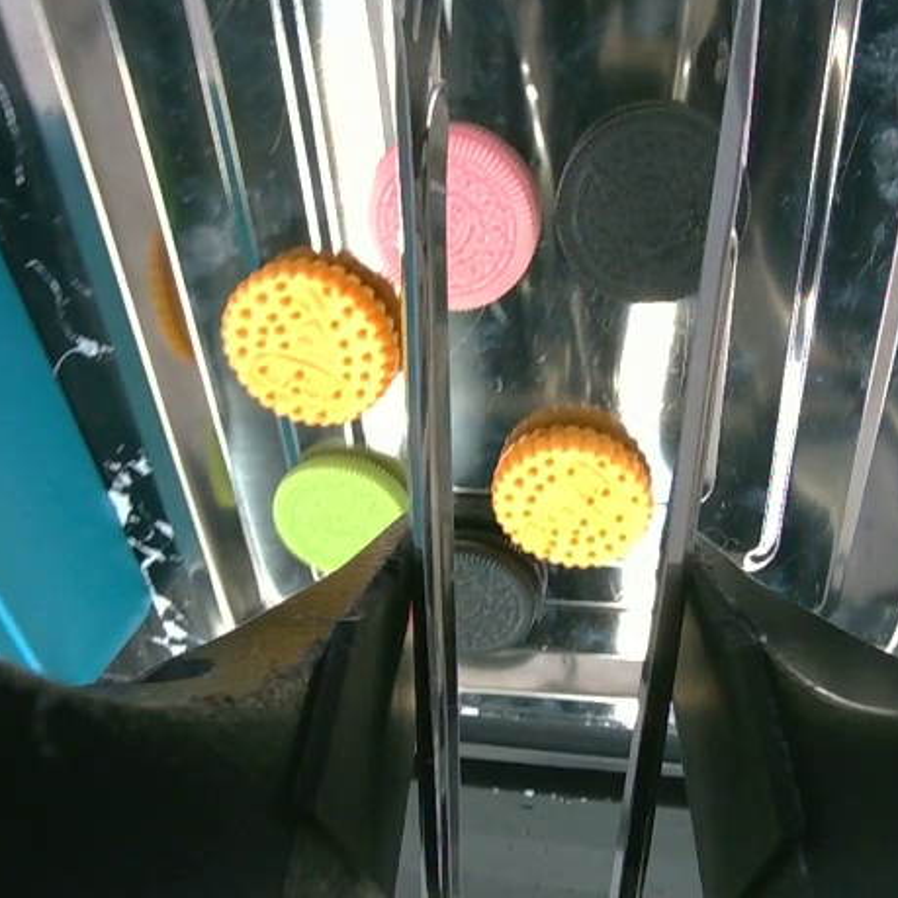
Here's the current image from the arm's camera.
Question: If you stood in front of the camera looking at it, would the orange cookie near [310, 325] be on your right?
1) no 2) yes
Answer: 2)

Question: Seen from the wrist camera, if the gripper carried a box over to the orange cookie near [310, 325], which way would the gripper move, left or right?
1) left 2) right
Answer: 1)

